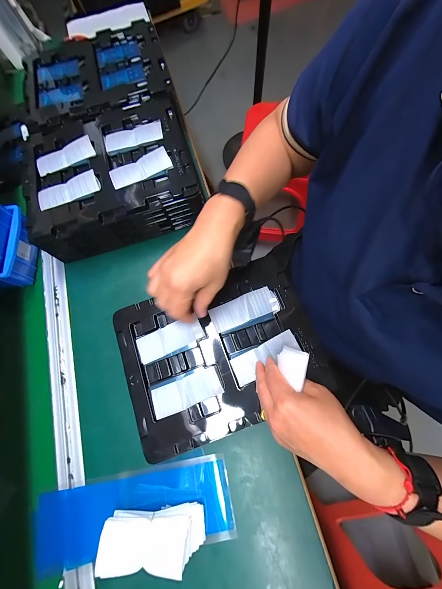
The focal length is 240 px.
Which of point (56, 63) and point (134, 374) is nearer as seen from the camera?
point (134, 374)

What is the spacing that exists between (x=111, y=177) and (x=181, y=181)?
0.117m

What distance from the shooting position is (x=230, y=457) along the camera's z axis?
13.19 inches

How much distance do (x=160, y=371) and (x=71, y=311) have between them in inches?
8.11

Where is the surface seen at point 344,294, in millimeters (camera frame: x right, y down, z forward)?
(140, 0, 272)

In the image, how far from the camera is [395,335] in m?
0.234

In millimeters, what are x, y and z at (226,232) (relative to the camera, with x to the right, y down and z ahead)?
(6, -70, 269)

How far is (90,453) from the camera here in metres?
0.351

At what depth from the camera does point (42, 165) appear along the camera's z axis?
40.5 cm

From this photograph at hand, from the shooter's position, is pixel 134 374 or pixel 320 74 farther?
pixel 134 374

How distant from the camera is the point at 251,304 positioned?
36.0cm

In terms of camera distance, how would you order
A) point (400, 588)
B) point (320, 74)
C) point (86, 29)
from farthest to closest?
point (86, 29) > point (400, 588) > point (320, 74)

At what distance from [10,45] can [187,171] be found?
0.604m

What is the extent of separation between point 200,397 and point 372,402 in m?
0.374

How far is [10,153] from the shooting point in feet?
1.708

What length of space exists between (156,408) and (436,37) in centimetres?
42.4

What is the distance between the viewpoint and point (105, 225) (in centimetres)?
37.8

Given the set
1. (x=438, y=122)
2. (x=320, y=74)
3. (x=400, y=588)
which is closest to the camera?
(x=438, y=122)

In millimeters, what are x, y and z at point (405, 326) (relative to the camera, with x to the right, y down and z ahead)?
(170, 29, 220)

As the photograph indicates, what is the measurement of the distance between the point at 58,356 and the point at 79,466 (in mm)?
168

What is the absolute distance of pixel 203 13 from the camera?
5.254ft

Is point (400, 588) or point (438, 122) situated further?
point (400, 588)

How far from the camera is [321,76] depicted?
0.228 meters
